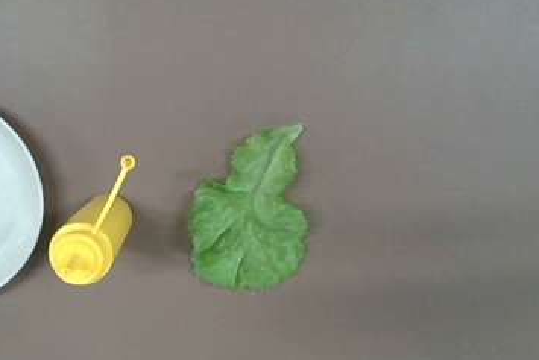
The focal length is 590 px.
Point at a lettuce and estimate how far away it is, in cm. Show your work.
Location: (252, 213)
Edge pixels: (244, 143), (251, 287)
Span in the image = √((251 − 244)² + (287 − 143)²) = 144 px
Physical span ≈ 14.0 cm
Depth = focal length × physical span ÷ span in the image = 590 × 14.0 ÷ 144 = 57.4 cm
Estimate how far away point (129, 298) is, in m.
0.583
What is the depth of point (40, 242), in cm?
57.5
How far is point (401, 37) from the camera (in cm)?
54.1
